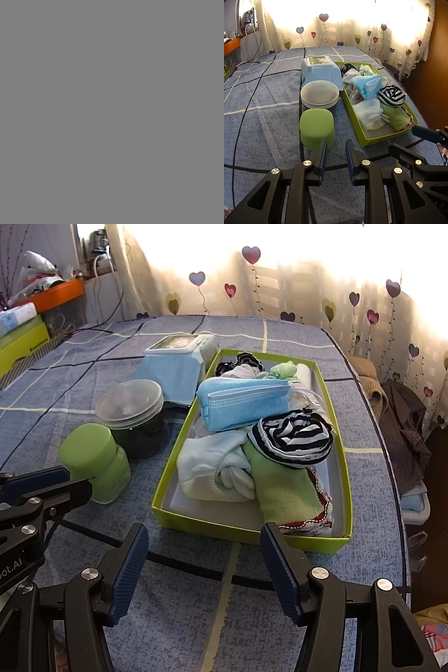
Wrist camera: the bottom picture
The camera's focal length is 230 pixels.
The camera sees the surface at 306,411 at a depth of 0.193m.
The z-distance from the camera to the tray at pixel 161,481 is 0.178m.
Between the green jar at pixel 94,458 and the round container at pixel 133,419, the object deeper in the scene is the round container.
